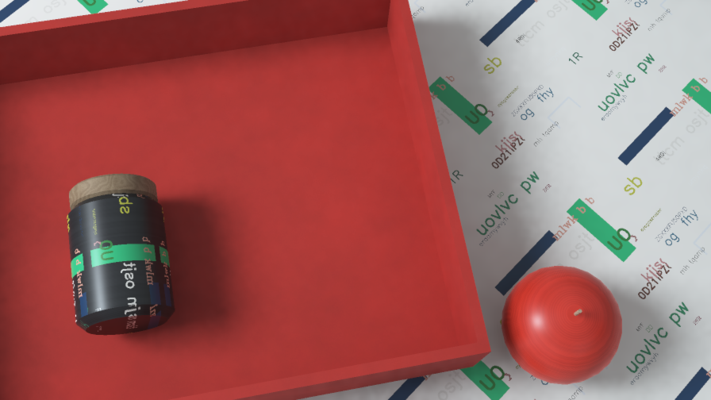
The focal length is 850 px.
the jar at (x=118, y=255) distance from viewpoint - 58.5 cm
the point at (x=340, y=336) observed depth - 63.9 cm
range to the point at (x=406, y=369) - 57.4 cm
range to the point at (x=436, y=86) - 71.2 cm
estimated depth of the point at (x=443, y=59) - 72.0 cm
